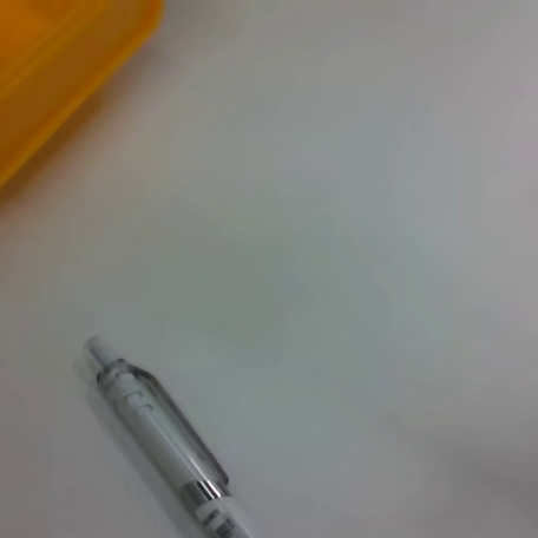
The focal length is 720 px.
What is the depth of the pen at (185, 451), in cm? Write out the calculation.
True size: about 1.5 cm
Opposite edges: (161, 470), (201, 440)
Apparent size = sqrt((201 - 161)^2 + (470 - 440)^2) = 50 px
Depth = focal length * true size / apparent size = 720 * 1.5 / 50 = 21.6 cm
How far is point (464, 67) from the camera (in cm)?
34.6
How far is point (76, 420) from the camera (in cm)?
21.9
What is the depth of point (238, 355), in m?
0.24
